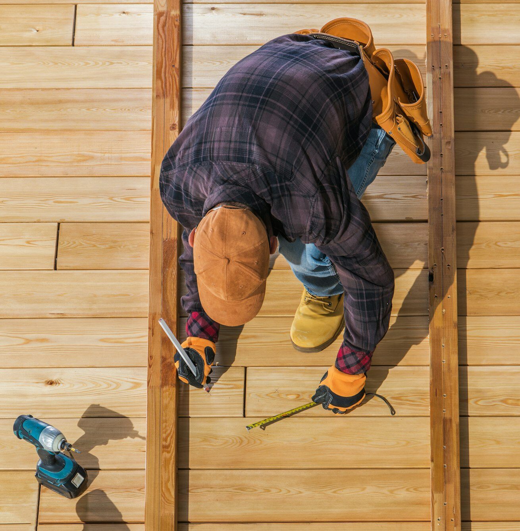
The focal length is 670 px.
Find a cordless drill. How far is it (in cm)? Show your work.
Location: (52, 457)
Edge pixels: (22, 415), (78, 494)
Span in pixels = sqrt((78 - 22)^2 + (494 - 415)^2) = 97 px
Real span: about 25.7 cm
Distance = focal length * real span / span in pixels = 670 * 25.7 / 97 = 177.5 cm
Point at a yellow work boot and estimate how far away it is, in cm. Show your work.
Location: (316, 322)
Edge pixels: (299, 351), (341, 293)
Span in pixels = sqrt((341 - 299)^2 + (351 - 293)^2) = 72 px
Real span: about 19.5 cm
Distance = focal length * real span / span in pixels = 670 * 19.5 / 72 = 181.5 cm
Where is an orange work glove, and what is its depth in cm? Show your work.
Location: (339, 391)
Edge pixels: (312, 397), (364, 385)
Span in pixels = sqrt((364 - 312)^2 + (397 - 385)^2) = 53 px
Real span: about 14.0 cm
Distance = focal length * real span / span in pixels = 670 * 14.0 / 53 = 177.0 cm
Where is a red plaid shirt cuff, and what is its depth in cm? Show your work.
Location: (353, 360)
Edge pixels: (336, 358), (370, 362)
Span in pixels = sqrt((370 - 336)^2 + (362 - 358)^2) = 34 px
Real span: about 8.9 cm
Distance = focal length * real span / span in pixels = 670 * 8.9 / 34 = 175.4 cm
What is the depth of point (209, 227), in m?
1.267
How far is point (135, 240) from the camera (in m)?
1.911
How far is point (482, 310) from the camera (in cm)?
187.2
